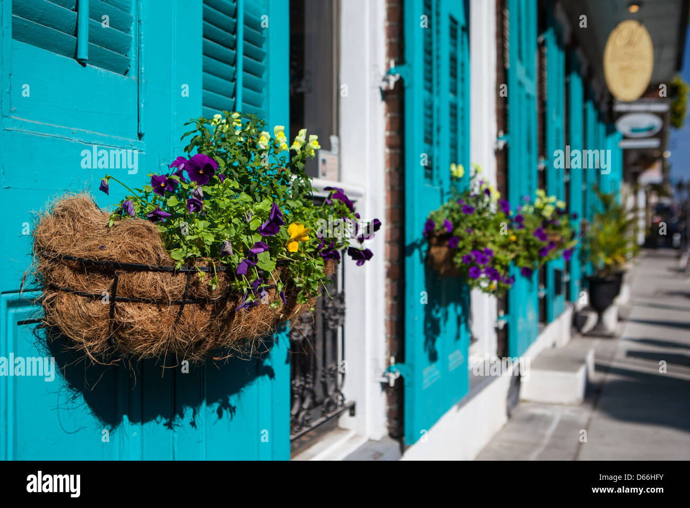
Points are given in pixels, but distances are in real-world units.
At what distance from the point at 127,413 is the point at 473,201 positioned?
8.20 feet

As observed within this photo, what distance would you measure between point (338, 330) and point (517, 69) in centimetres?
362

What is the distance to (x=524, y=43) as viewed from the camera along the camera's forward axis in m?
6.04

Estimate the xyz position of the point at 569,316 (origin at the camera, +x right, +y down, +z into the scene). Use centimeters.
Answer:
(343, 96, 916)

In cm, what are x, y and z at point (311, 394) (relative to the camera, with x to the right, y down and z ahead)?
(-17, 72, 309)

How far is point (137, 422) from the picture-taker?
179 cm

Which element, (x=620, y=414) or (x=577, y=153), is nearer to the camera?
(x=620, y=414)

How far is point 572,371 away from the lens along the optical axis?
18.9 feet

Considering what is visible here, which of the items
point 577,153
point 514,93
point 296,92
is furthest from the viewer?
point 577,153

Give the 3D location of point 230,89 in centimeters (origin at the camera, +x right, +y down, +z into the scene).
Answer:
(-41, -58, 212)

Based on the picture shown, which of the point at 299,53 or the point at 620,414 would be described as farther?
the point at 620,414

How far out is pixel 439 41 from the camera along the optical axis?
12.1 feet

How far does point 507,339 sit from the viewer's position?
18.1 ft

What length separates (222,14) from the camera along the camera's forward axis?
2.10m

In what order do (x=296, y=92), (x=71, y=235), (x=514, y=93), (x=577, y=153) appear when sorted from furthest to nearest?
(x=577, y=153) > (x=514, y=93) > (x=296, y=92) > (x=71, y=235)

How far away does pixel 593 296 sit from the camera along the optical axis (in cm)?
908

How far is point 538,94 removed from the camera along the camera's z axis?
293 inches

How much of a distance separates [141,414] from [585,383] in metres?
5.27

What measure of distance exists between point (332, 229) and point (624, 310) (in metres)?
11.7

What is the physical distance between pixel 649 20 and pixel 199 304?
11.8 metres

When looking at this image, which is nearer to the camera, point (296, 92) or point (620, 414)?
point (296, 92)

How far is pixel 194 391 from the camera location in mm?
1988

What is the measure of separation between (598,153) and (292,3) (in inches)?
404
